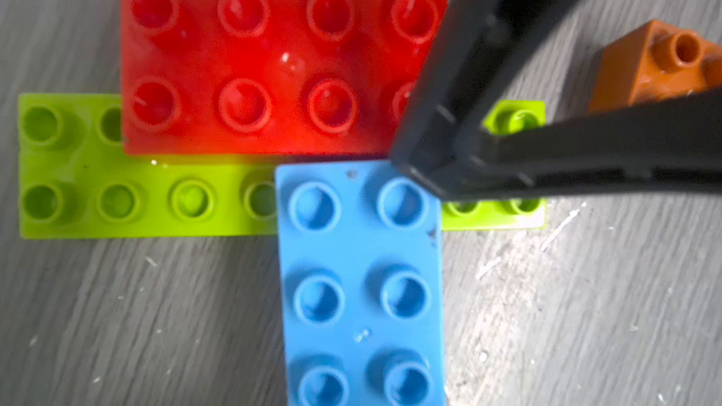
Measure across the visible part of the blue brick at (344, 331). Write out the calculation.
True size: about 3.1 cm
Endpoints: (284, 335), (443, 327)
Apparent size = sqrt((443 - 284)^2 + (335 - 327)^2) = 159 px
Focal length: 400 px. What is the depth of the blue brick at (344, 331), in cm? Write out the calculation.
Depth = focal length * true size / apparent size = 400 * 3.1 / 159 = 7.8 cm
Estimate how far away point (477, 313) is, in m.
0.121
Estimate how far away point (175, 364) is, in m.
0.111
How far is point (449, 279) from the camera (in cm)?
12.0
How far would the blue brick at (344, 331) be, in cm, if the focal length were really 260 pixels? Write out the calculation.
Depth = focal length * true size / apparent size = 260 * 3.1 / 159 = 5.1 cm
